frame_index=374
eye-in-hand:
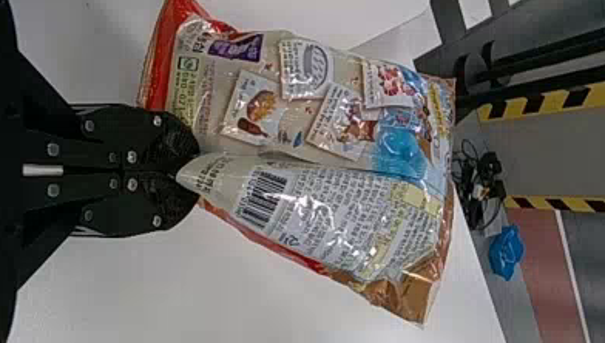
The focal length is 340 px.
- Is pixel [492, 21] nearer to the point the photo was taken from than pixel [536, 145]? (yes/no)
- No.
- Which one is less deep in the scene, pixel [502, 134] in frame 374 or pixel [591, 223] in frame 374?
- Pixel [502, 134] in frame 374 sits closer.
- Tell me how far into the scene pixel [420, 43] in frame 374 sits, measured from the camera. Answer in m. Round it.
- I'd say 1.7 m.
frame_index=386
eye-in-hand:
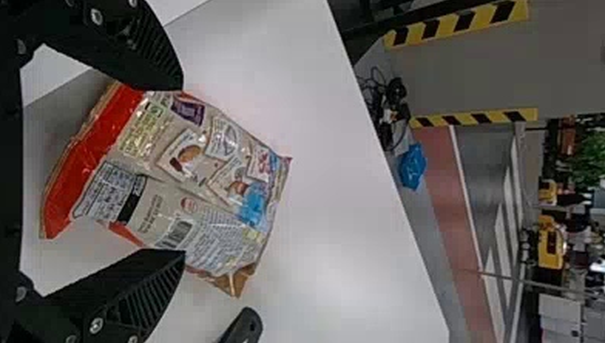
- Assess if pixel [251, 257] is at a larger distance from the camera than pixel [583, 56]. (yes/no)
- No.
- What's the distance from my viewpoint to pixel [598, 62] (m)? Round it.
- Maybe 1.7 m.
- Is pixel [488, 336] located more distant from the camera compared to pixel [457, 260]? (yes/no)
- Yes.
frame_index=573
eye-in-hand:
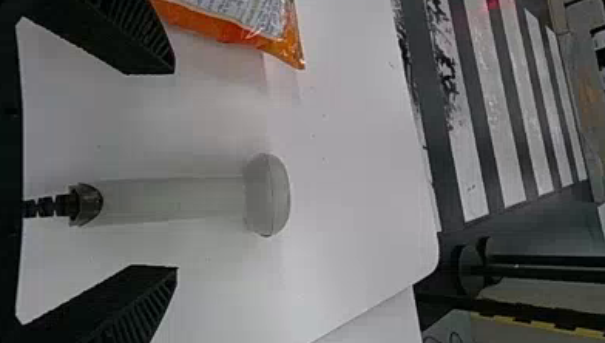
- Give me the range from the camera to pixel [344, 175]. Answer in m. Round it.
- 0.4 m or so.
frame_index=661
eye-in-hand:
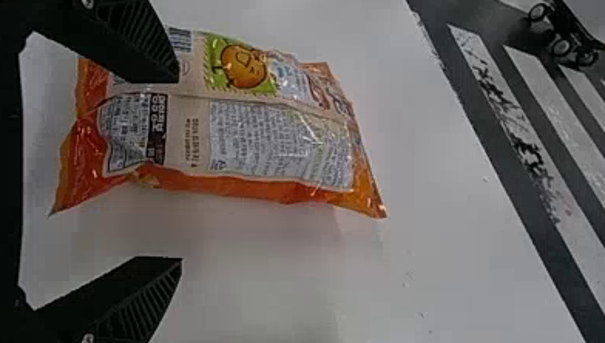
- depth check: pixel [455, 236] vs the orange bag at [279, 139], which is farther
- That would be pixel [455, 236].
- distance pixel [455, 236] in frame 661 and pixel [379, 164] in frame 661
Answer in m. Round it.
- Around 0.1 m.
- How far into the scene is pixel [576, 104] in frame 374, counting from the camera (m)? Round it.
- Somewhere near 1.7 m.
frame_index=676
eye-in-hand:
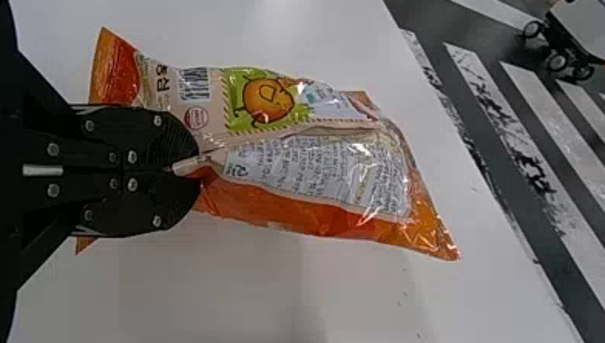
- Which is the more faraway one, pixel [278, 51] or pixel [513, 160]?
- pixel [513, 160]
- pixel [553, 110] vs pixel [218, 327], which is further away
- Pixel [553, 110] is the farther one.
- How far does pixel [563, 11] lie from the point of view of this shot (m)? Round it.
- Roughly 3.4 m from the viewpoint.
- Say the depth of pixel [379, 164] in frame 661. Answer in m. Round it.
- Close to 0.4 m.
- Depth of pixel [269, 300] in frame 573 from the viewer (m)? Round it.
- About 0.3 m from the camera.
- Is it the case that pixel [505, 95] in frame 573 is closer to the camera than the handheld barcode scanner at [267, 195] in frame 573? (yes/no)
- No.
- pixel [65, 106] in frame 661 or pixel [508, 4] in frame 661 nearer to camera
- Pixel [65, 106] in frame 661 sits closer.
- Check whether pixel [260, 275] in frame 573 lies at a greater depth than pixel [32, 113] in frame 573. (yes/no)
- Yes.
